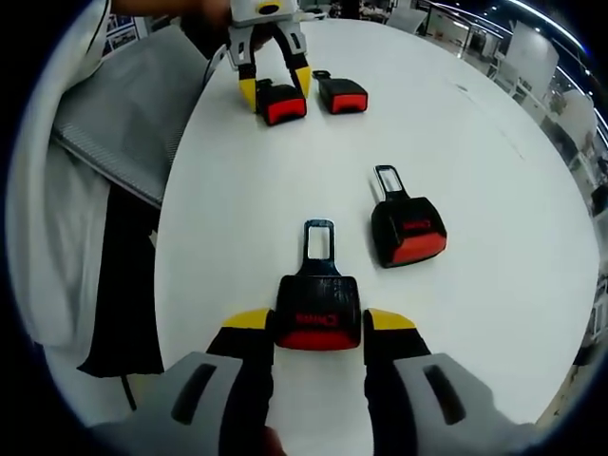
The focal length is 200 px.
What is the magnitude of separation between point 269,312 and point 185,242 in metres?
0.101

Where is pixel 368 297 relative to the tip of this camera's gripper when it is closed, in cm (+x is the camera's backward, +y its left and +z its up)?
(-0.3, -3.6, 1.4)

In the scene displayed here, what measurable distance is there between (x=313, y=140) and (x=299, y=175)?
2.07 inches

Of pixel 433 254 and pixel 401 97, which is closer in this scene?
pixel 433 254

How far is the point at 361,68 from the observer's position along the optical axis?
12.68 inches

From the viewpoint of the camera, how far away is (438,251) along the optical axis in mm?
127

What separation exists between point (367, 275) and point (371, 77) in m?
0.371

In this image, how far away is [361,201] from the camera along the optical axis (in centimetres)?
16.4

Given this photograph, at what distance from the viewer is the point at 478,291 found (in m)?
0.123

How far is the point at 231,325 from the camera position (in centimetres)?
8.4

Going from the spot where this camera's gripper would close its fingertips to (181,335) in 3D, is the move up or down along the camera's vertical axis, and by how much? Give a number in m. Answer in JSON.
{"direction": "down", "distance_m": 0.020}

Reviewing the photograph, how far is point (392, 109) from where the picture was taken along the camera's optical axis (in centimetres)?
23.7

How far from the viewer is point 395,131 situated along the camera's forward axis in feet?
0.692

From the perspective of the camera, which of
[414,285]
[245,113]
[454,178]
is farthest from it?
[245,113]

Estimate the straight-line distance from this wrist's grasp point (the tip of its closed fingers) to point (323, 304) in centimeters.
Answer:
2.4

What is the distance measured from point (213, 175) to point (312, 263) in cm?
13.4

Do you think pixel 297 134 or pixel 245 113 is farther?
pixel 245 113

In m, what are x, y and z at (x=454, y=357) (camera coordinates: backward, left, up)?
(-0.101, -0.112, -0.101)

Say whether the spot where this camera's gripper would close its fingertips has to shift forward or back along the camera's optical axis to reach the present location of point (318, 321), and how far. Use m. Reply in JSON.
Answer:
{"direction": "back", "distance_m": 0.022}

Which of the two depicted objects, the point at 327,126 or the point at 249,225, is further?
the point at 327,126

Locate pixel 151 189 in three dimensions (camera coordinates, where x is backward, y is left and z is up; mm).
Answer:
(-167, 172, 41)

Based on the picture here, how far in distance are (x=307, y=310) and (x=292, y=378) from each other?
2.06 inches

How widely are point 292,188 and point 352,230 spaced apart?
0.206 ft

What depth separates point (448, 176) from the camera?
18.0cm

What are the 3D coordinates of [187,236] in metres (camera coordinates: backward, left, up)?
(-0.152, 0.105, -0.007)

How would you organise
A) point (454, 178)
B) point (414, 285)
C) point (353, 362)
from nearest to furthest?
point (353, 362), point (414, 285), point (454, 178)

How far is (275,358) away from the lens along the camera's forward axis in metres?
0.111
